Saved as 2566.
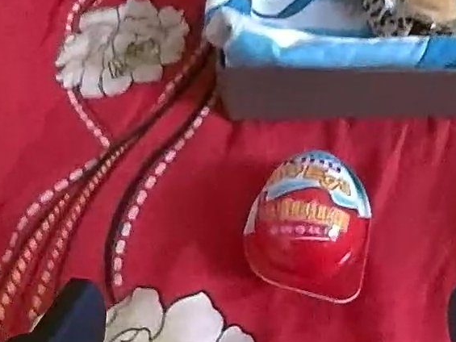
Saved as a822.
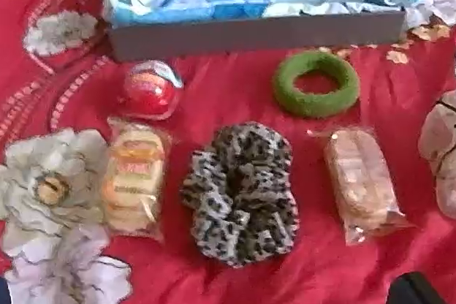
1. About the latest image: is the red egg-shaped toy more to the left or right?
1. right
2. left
2
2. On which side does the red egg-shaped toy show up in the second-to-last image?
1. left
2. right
2
